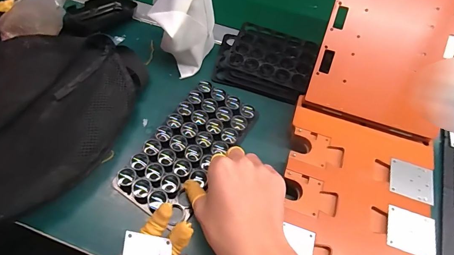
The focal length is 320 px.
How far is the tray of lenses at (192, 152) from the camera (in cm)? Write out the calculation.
Edge pixels: (225, 91), (142, 211)
Real span ≈ 18.6 cm
Span in the image = √((225 − 142)² + (211 − 91)²) = 146 px
Depth = focal length × real span ÷ span in the image = 320 × 18.6 ÷ 146 = 40.8 cm
